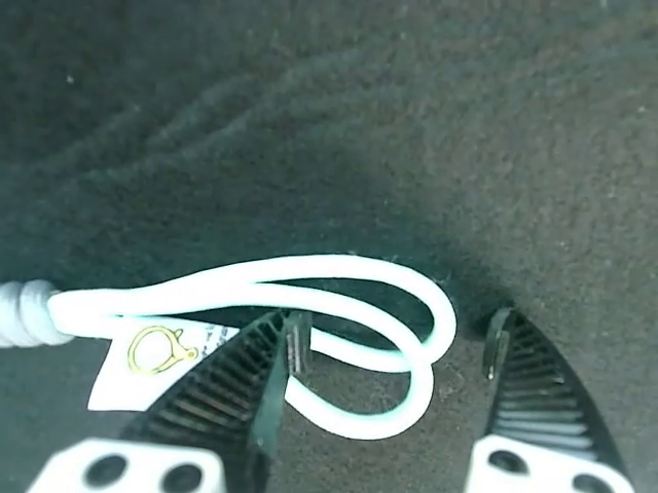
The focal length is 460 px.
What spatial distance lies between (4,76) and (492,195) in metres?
0.139

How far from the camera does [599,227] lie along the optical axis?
0.134 m

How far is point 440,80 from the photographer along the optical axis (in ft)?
0.391

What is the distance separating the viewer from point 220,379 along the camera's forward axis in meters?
0.102

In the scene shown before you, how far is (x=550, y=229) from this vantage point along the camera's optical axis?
0.443 ft

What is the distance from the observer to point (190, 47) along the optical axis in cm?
12.1

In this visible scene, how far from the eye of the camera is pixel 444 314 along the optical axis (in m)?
0.141

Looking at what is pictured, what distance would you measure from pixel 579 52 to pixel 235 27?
0.280 feet

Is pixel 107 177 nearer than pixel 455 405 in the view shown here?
Yes

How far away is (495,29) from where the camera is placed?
0.113 meters

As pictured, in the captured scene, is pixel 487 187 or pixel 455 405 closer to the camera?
pixel 487 187

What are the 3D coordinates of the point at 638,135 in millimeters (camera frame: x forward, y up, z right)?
(121, 29, 78)

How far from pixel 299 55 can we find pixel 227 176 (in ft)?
0.131

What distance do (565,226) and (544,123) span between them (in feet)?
0.103

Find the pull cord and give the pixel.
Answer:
(309, 266)

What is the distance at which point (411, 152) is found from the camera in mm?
128

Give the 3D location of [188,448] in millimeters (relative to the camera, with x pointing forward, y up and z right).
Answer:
(83, -36, -27)
